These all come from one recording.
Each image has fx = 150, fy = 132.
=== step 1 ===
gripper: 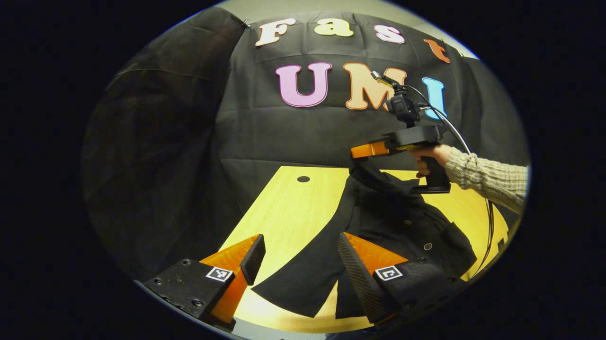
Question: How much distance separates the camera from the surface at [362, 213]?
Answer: It's about 0.332 m away.

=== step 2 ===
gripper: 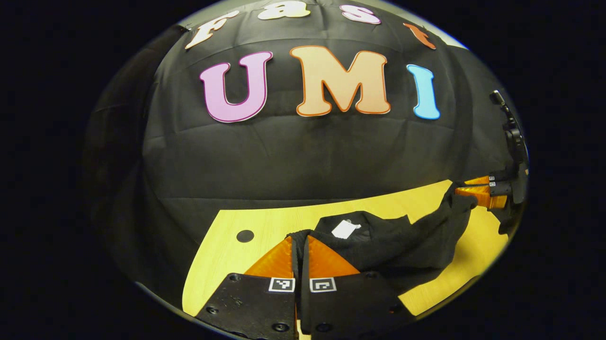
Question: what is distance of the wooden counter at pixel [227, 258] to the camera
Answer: Approximately 0.258 m.

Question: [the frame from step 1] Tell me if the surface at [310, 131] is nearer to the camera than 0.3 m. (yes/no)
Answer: no

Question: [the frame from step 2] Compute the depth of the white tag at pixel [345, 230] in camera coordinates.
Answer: The white tag at pixel [345, 230] sits about 0.347 m away.

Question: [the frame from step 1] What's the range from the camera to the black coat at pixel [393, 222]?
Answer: 0.298 m or so.

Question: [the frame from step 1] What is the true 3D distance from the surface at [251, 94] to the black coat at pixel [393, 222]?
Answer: That's roughly 0.907 m.

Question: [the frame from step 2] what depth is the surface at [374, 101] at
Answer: It's 0.404 m away.

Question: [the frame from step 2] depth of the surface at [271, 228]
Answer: Depth: 0.363 m.

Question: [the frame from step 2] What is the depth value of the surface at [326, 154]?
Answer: Somewhere near 0.480 m.

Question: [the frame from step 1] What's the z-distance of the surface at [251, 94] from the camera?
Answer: I'd say 0.705 m.

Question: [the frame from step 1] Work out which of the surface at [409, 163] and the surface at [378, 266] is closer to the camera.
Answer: The surface at [378, 266] is nearer.

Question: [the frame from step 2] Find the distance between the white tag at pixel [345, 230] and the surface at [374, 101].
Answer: approx 0.455 m

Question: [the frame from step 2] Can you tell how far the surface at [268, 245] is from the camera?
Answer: 0.310 m.

